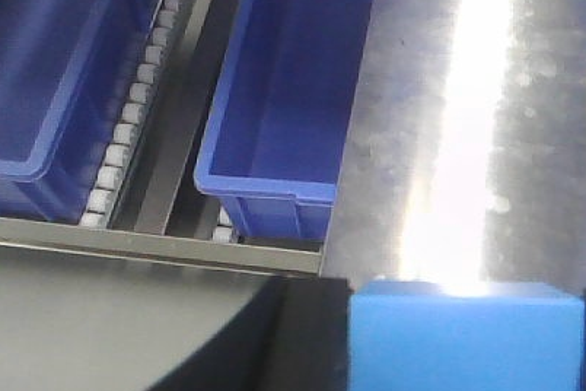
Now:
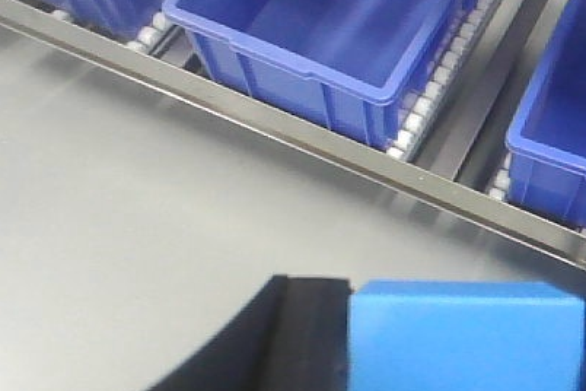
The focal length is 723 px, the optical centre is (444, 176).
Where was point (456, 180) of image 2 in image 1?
[168, 233]
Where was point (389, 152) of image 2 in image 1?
[84, 222]
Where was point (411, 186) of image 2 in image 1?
[123, 250]
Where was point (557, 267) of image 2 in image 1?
hidden
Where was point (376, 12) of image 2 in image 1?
[33, 59]
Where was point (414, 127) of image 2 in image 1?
[110, 183]
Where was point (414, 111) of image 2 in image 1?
[107, 164]
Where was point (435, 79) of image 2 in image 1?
[125, 120]
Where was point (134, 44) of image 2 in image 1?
out of view
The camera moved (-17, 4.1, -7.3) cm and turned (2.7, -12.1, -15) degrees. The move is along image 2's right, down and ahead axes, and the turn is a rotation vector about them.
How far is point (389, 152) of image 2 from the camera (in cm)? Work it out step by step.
Same point in image 1: (84, 222)
Lens distortion: small
Corrected for the turn = (84, 222) rotated by (-2.7, 12.1, 15) degrees = (253, 182)
Parallax in x = 253 − 389 = -136 px
Pixels from centre = 253 − 444 = -191 px
Depth = (focal length × move right − pixels from centre × move ahead) ÷ parallax = (723 × (-17) − (-191) × (-7.3)) ÷ (-136) = (-12291 − 1394.3) ÷ (-136) = -13685.3 ÷ (-136) = 100.6 cm
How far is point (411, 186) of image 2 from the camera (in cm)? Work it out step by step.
Same point in image 1: (123, 250)
Lens distortion: small
Corrected for the turn = (123, 250) rotated by (-2.7, 12.1, 15) degrees = (278, 217)
Parallax in x = 278 − 411 = -133 px
Pixels from centre = 278 − 444 = -166 px
Depth = (focal length × move right − pixels from centre × move ahead) ÷ parallax = (723 × (-17) − (-166) × (-7.3)) ÷ (-133) = (-12291 − 1211.8) ÷ (-133) = -13502.8 ÷ (-133) = 101.5 cm
